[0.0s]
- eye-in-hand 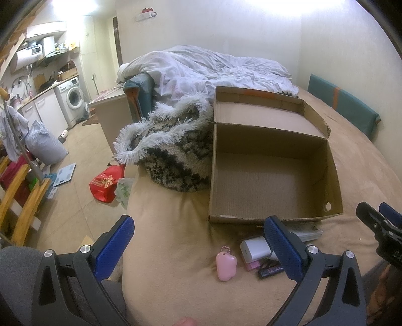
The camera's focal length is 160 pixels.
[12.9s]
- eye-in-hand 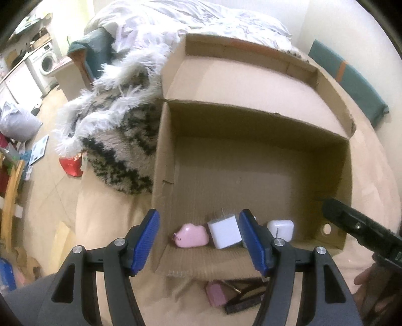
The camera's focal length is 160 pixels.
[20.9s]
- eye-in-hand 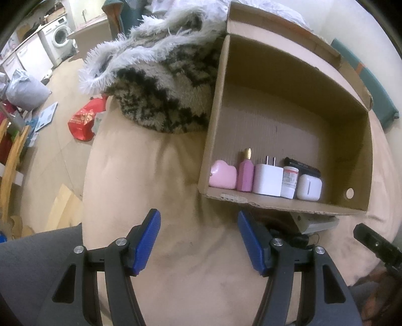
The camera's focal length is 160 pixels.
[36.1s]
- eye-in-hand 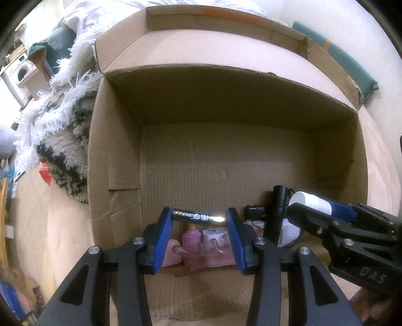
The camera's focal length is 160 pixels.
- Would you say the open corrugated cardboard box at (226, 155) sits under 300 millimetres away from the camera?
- Yep.
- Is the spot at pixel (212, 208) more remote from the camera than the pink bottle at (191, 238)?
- Yep.
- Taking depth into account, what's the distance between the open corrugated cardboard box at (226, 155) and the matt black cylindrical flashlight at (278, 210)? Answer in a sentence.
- In the real scene, the open corrugated cardboard box at (226, 155) and the matt black cylindrical flashlight at (278, 210) are separated by 94 millimetres, point to point.
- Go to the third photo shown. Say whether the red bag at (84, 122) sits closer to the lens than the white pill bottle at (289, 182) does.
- Nope.
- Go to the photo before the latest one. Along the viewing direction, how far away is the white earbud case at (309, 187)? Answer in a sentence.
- Seen from the camera, the white earbud case at (309, 187) lies at a depth of 207 millimetres.
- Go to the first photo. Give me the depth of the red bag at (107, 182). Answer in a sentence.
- The depth at the red bag at (107, 182) is 893 millimetres.
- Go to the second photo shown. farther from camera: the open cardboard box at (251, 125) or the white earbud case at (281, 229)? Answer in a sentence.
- Of the open cardboard box at (251, 125) and the white earbud case at (281, 229), the one with the larger depth is the white earbud case.
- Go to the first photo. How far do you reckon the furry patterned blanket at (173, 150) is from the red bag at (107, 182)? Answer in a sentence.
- Going straight from the furry patterned blanket at (173, 150) to the red bag at (107, 182) covers 783 millimetres.
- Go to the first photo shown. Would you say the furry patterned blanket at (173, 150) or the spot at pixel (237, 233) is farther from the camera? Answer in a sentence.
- For the furry patterned blanket at (173, 150) versus the spot at pixel (237, 233), the deeper object is the furry patterned blanket at (173, 150).
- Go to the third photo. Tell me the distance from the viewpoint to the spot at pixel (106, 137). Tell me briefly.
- The depth of the spot at pixel (106, 137) is 233 millimetres.
